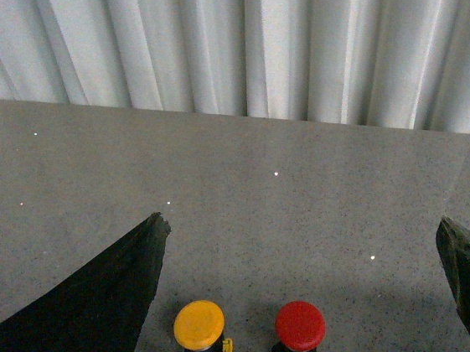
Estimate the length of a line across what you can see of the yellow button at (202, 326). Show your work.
Real size ~ 3.7 cm
Opposite edges: (173, 326), (224, 326)
Size in pixels = 224 - 173 = 51 px
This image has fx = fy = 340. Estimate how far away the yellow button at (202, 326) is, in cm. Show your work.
Depth = focal length * real size / size in pixels = 340 * 3.7 / 51 = 24.7 cm
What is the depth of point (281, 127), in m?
0.684
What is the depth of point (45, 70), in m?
0.735
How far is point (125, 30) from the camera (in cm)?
63.2
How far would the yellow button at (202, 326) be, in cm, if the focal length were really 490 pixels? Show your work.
Depth = focal length * real size / size in pixels = 490 * 3.7 / 51 = 35.5 cm
